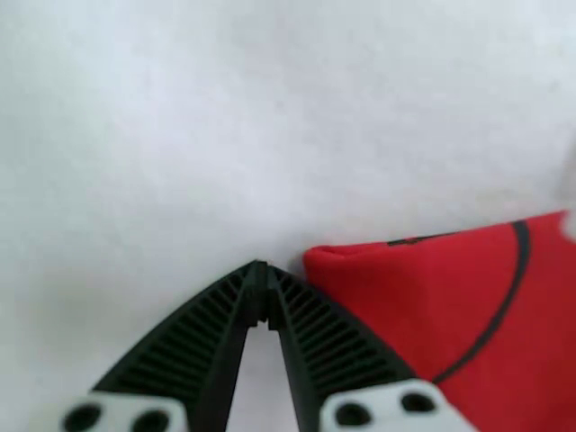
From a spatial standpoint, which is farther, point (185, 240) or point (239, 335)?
point (185, 240)

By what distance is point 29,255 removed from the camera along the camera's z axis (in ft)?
0.534

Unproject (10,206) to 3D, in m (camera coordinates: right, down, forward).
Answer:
(-0.108, -0.004, 0.158)

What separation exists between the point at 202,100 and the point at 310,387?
0.360ft

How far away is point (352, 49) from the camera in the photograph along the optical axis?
14.8cm

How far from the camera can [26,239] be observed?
161mm

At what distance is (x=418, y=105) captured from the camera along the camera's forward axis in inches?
6.02

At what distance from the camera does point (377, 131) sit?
6.10 inches

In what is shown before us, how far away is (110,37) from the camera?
0.147 meters

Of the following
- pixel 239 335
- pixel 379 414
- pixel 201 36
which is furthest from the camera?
pixel 201 36

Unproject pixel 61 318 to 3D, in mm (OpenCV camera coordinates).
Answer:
(-94, 42, 169)

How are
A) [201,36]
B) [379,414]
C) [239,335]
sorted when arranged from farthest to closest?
[201,36] → [239,335] → [379,414]

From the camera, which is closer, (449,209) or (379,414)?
(379,414)

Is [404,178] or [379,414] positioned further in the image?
[404,178]

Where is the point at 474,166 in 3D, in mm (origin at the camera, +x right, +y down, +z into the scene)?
(72, -19, 158)

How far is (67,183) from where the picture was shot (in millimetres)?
157

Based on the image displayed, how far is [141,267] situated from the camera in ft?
0.539

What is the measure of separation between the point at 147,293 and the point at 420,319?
0.108m

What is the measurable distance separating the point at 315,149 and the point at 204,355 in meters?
0.089

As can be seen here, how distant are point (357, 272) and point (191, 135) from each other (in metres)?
0.080

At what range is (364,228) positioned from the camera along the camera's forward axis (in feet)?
0.533

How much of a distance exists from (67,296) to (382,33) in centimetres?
16.0
